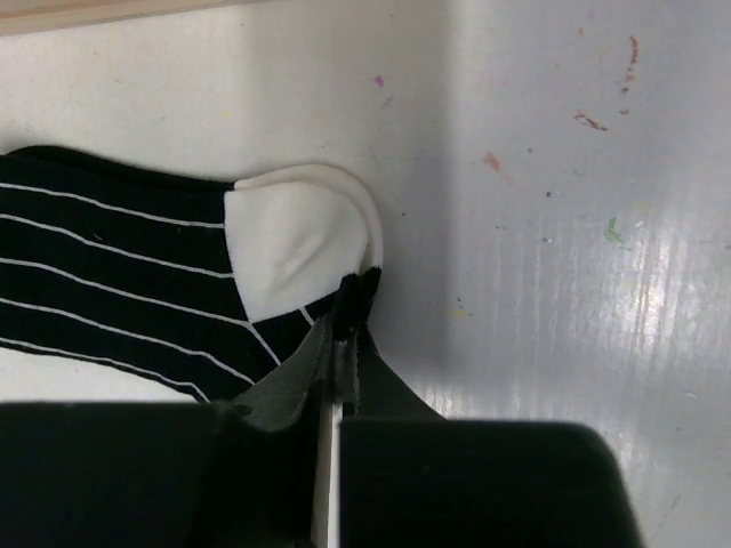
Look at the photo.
The black pinstriped sock at (114, 274) appears at a camera distance of 16.9 cm.
Measured in 3D, the distance from the spot at pixel (390, 275) to the white table at (549, 228) is 5.0 cm.
Measured from the camera, the farther of the white table at (549, 228) and the spot at pixel (183, 145) is the spot at pixel (183, 145).
From the look of it, the spot at pixel (149, 90) is 15.6 cm from the camera.
The spot at pixel (516, 354) is at a depth of 14.0 cm.
Measured from the camera, the spot at pixel (475, 298) is 14.0 cm away.
